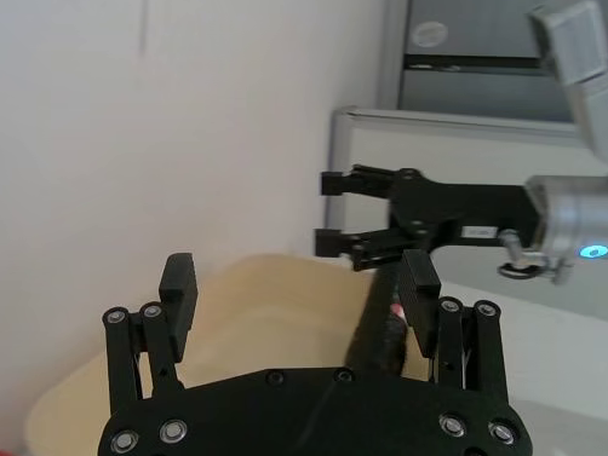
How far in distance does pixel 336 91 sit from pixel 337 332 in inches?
17.85

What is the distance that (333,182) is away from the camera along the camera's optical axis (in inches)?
13.55

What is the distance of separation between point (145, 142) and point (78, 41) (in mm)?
110

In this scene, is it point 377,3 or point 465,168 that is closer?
point 465,168

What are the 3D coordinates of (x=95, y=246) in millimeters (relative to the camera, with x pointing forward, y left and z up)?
(408, 183, -16)

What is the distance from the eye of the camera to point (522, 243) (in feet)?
1.028

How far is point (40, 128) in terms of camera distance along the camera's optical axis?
33.3 centimetres

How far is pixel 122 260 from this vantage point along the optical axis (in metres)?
0.443

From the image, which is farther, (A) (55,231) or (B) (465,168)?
(B) (465,168)

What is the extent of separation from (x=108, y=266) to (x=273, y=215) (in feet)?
1.037

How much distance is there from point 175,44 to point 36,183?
183mm

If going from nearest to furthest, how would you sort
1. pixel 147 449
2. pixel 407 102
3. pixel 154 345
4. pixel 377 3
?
pixel 147 449
pixel 154 345
pixel 377 3
pixel 407 102

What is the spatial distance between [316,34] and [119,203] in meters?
0.429

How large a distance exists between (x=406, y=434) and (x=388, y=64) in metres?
1.032

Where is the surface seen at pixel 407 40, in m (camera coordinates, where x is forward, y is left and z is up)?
(1.060, -0.228, 0.415)

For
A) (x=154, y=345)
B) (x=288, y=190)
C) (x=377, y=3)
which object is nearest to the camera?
(x=154, y=345)

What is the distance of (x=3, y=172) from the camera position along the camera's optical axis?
0.316 m

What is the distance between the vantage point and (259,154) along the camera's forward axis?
2.072 feet

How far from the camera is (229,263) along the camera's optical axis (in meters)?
0.621

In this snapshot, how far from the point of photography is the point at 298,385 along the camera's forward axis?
0.397 ft

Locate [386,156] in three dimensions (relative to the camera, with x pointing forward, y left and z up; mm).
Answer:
(857, -147, 127)

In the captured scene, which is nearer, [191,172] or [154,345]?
[154,345]

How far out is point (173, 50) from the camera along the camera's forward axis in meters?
0.435
